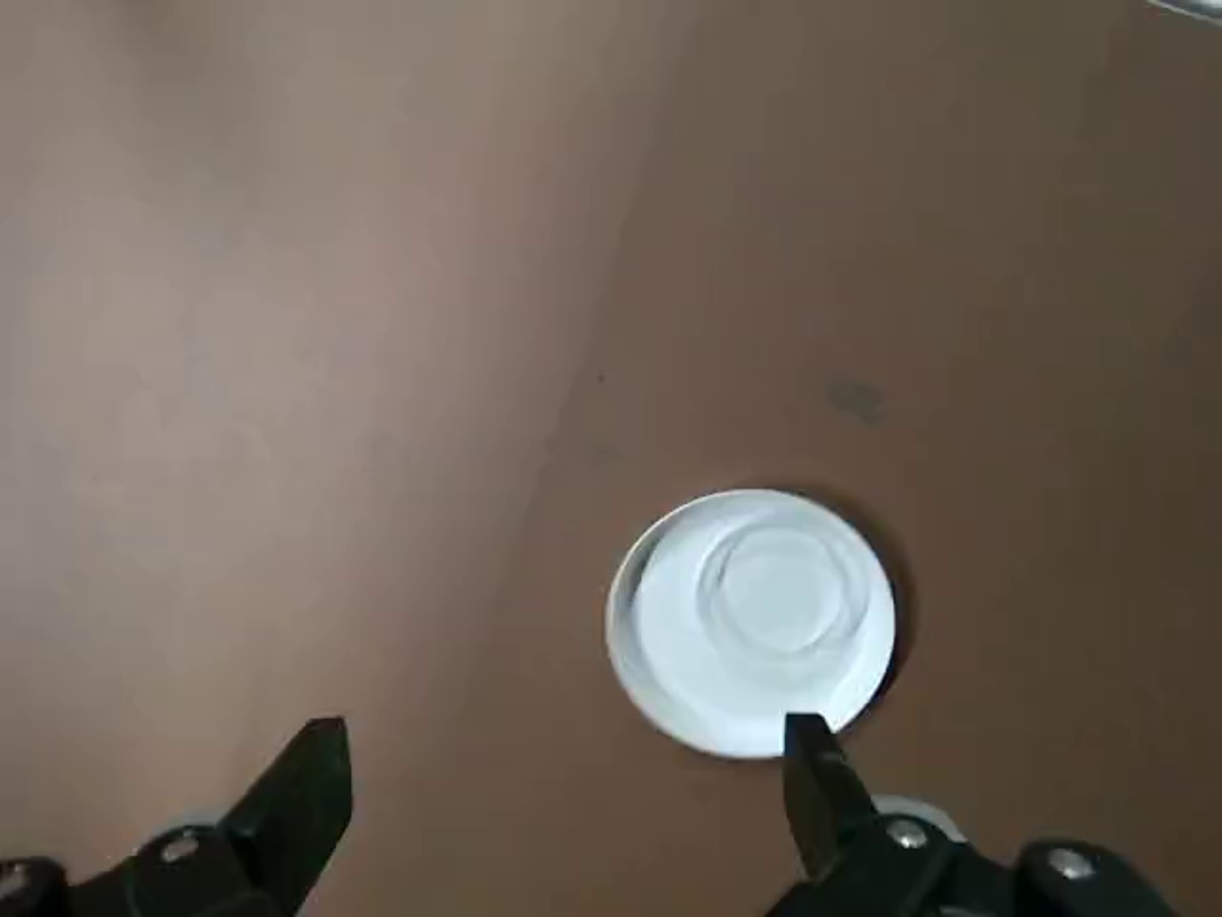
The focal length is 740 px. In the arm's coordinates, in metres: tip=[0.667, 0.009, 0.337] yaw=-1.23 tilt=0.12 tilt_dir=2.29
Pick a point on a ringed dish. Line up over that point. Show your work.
Ringed dish: pixel (751, 619)
Going straight down, the gripper lands at: (659, 463)
Gap right in the picture ≈ 0.061 m
Gap up in the picture ≈ -0.106 m
Picture right, in the arm's axes = (cos(yaw), sin(yaw)) = (cos(-1.23), sin(-1.23)) = (0.334, -0.942)
Picture up, in the arm's axes = (-sin(yaw), cos(yaw)) = (0.942, 0.334)
Move = gap right × picture right + gap up × picture up = 0.061 × (0.334, -0.942) + (-0.106) × (0.942, 0.334) = (-0.079, -0.093) m
Goal = tip + move = (0.667, 0.009) + (-0.079, -0.093) = (0.588, -0.084) m
Length of the move = √((-0.079)² + (-0.093)²) = 0.122 m
Lined up before moving (within 0.02 m)? 0.122 ≥ 0.02, so no
